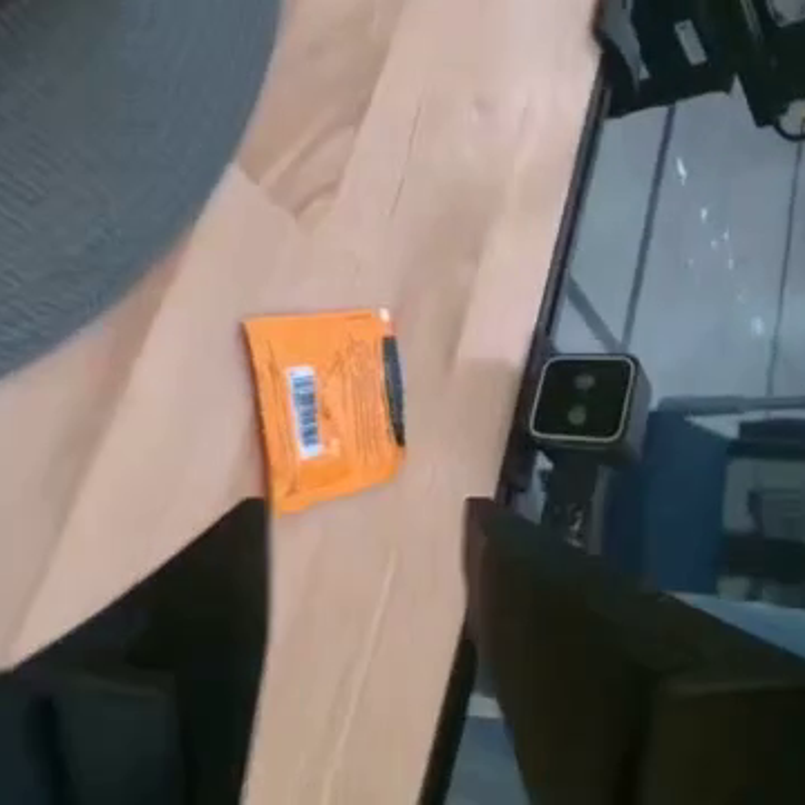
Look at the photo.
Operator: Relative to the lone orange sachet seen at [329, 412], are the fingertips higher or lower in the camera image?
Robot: lower
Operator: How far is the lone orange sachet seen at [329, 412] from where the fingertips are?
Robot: about 15cm
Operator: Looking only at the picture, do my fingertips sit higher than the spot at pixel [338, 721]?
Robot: yes
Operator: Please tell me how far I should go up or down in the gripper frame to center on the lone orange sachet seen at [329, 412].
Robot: down: 3cm
